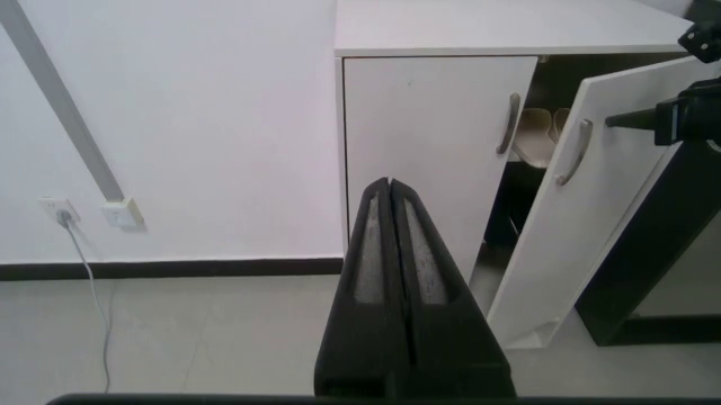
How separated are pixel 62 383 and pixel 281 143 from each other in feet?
2.48

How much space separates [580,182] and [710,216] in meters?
0.30

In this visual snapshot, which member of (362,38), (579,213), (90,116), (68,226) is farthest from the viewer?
(68,226)

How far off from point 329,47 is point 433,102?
0.29 m

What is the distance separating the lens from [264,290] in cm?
101.1

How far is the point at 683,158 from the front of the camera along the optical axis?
0.65 m

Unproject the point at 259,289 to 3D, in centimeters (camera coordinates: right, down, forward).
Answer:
(-27.4, 22.5, 101.4)

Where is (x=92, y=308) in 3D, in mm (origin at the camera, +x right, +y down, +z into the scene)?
(-711, 269, 977)

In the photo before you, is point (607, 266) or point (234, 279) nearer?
point (607, 266)

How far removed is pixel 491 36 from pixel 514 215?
1.426ft

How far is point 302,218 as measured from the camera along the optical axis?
927 millimetres

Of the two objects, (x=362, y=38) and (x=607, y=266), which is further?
(x=607, y=266)

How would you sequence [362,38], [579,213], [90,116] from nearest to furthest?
[362,38]
[579,213]
[90,116]

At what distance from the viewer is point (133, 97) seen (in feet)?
2.31

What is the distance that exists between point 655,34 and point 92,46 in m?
0.86

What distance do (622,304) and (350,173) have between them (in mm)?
698

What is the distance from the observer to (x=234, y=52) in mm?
659

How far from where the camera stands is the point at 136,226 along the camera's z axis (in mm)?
921

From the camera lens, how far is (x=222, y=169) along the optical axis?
0.82m

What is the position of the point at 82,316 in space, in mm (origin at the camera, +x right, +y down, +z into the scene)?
(-725, 285, 961)

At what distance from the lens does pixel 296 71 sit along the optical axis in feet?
2.24

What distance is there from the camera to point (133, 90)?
695 mm

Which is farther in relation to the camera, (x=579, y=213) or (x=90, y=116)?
(x=90, y=116)
